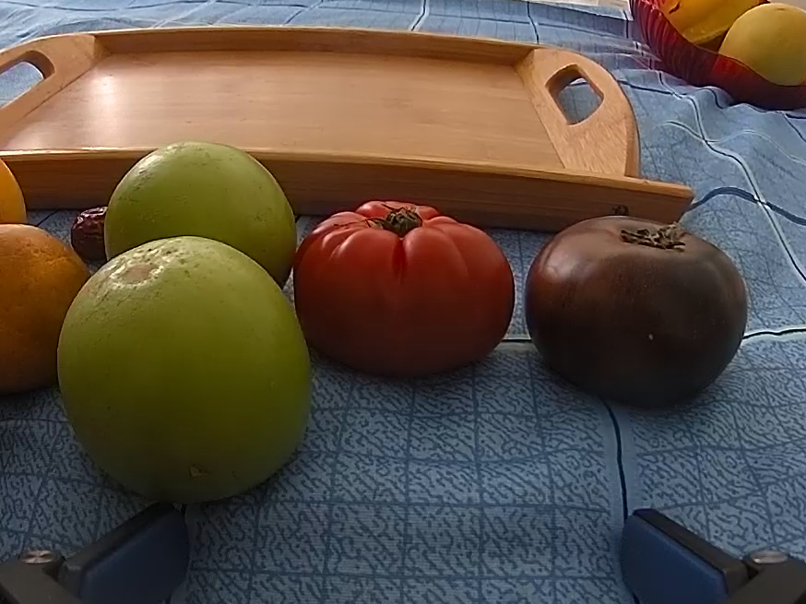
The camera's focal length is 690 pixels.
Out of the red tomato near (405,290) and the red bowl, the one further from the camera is the red bowl.
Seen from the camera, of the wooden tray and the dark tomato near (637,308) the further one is the wooden tray.
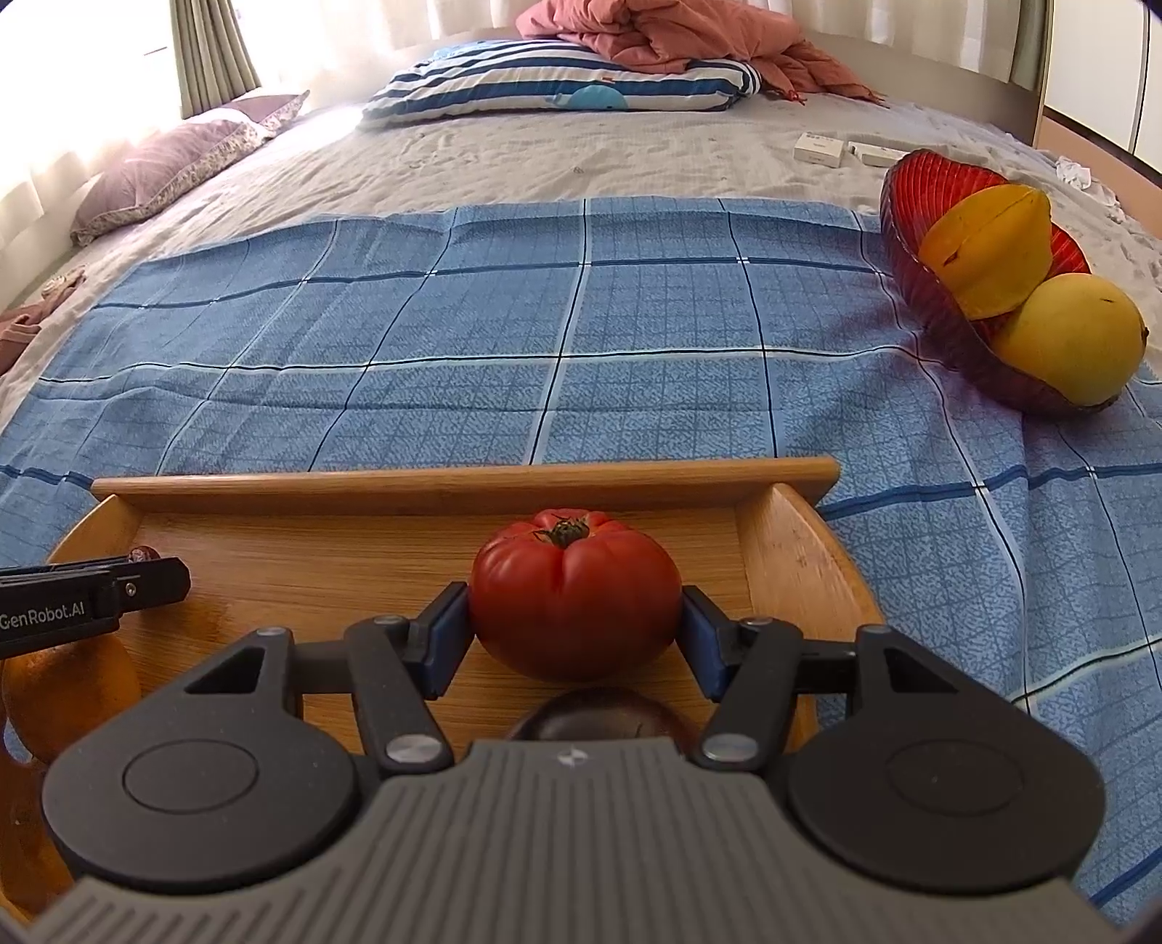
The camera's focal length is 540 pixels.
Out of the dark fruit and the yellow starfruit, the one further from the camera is the yellow starfruit.
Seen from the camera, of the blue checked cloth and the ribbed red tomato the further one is the blue checked cloth.
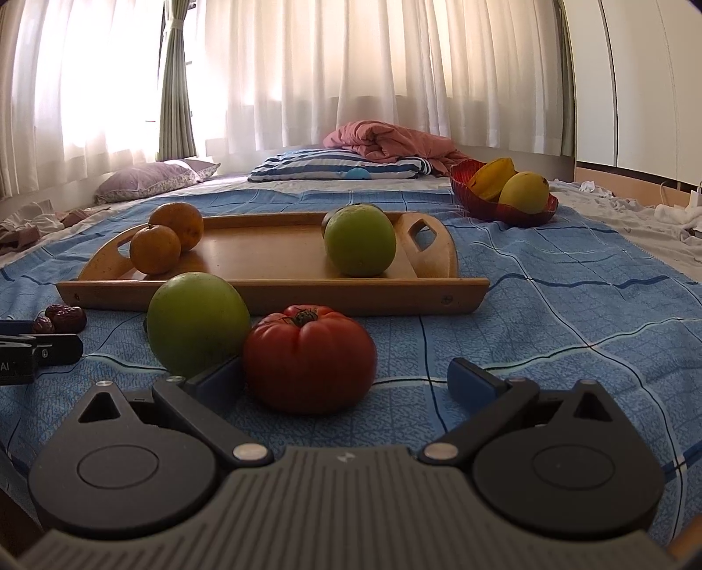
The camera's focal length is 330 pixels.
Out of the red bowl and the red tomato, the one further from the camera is the red bowl.
